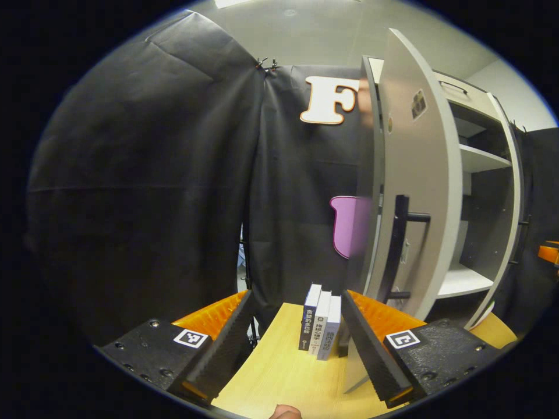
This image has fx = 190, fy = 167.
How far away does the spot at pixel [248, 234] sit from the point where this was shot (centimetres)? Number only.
72.7
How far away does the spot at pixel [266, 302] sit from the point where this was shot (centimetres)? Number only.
75.0
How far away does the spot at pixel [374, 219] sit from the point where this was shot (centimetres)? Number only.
33.4
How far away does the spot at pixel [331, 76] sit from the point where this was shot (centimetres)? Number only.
63.1
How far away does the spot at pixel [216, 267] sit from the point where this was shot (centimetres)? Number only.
54.6
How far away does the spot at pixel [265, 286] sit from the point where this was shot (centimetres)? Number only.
74.6
